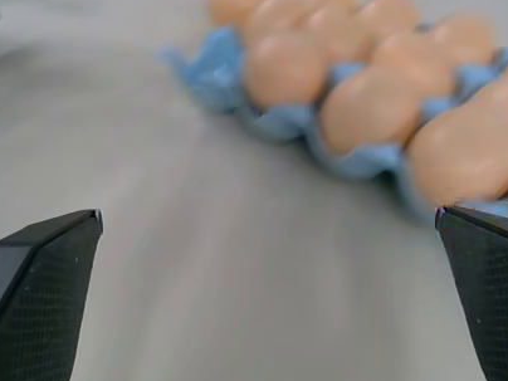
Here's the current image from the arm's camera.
- Does a 2 cm opening suffice to grasp the egg at (283, 64) across its width? Answer yes or no.
- no
